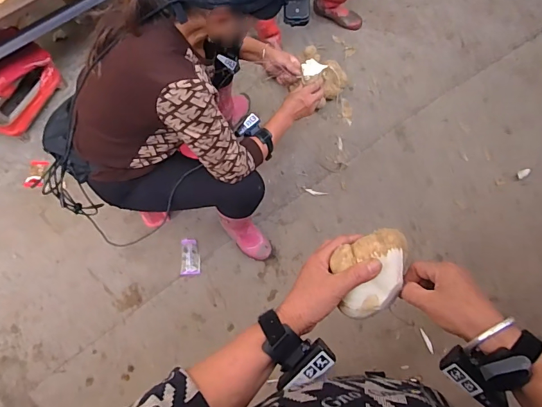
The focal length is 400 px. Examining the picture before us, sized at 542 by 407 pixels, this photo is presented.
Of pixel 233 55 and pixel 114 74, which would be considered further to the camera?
pixel 233 55

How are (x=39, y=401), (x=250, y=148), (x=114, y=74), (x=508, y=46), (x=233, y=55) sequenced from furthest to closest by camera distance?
(x=508, y=46) → (x=39, y=401) → (x=233, y=55) → (x=250, y=148) → (x=114, y=74)

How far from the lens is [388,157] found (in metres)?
1.53

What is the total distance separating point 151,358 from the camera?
1276 millimetres

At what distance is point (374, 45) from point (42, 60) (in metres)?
1.30

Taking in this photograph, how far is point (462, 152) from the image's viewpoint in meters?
1.51

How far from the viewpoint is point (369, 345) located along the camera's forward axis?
1282mm

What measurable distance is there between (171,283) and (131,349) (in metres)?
0.23

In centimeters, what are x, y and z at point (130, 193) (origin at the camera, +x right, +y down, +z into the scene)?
(-37.5, -2.7, 108.9)

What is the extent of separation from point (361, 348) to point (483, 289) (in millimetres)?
474

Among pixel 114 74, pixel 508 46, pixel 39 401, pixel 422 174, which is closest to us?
pixel 114 74

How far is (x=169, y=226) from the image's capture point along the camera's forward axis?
56.42 inches

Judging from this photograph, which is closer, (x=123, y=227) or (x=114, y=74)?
(x=114, y=74)

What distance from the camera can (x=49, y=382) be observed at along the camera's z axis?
1266 millimetres

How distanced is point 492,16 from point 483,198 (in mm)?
864

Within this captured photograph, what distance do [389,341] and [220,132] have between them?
868 millimetres

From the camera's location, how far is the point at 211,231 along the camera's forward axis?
142.3 centimetres

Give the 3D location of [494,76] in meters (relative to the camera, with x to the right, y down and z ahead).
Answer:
(0.917, -0.521, 1.615)

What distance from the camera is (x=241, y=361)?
1.350ft

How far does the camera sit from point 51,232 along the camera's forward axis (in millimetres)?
1446

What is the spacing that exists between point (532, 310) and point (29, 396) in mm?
1631

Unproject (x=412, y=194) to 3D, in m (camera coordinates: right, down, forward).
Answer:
(0.528, -0.033, 1.475)
